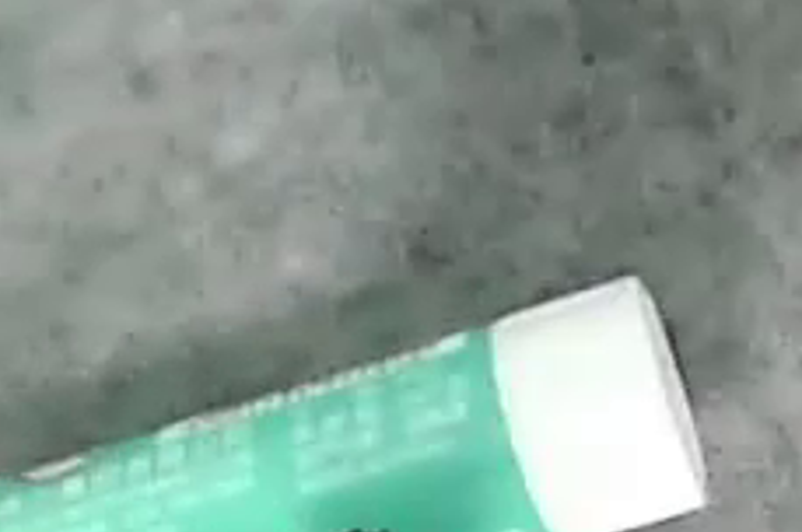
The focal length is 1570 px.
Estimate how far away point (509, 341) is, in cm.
12.7
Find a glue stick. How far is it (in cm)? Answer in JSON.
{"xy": [534, 435], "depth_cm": 12.3}
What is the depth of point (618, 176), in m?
0.135
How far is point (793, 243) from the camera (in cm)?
13.5
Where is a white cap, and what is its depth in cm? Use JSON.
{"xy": [586, 365], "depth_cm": 12.3}
